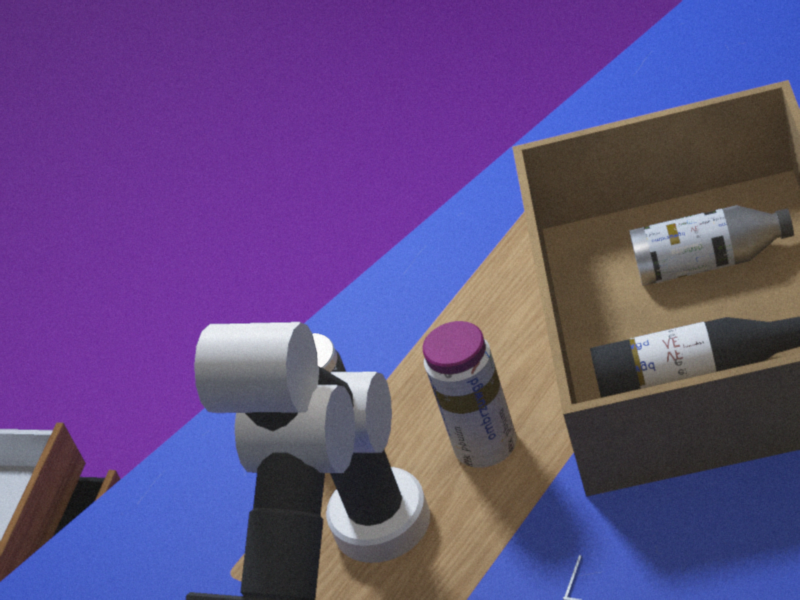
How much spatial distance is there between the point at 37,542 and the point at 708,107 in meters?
1.24

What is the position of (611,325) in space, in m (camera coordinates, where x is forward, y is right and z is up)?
(1.952, 0.220, -0.027)

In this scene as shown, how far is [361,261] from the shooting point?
3523 mm

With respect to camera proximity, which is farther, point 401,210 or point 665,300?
point 401,210

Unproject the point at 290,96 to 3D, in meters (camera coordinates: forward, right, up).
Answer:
(3.956, -0.231, 0.430)

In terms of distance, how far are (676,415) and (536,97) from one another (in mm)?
2079

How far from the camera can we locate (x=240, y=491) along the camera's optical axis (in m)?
1.92

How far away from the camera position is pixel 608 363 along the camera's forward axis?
1834mm

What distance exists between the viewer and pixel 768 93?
77.91 inches

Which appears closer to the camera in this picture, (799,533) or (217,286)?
(799,533)

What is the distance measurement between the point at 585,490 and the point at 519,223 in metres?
0.41

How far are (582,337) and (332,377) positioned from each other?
1.284 feet

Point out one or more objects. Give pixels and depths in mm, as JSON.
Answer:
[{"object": "jar", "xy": [469, 394], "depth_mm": 1780}]

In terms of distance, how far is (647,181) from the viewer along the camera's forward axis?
2049 millimetres

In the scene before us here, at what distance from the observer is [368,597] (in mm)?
1778

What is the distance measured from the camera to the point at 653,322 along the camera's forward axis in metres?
1.94

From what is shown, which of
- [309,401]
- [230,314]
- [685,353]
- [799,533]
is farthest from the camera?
[230,314]

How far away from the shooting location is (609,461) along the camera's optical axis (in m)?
1.77
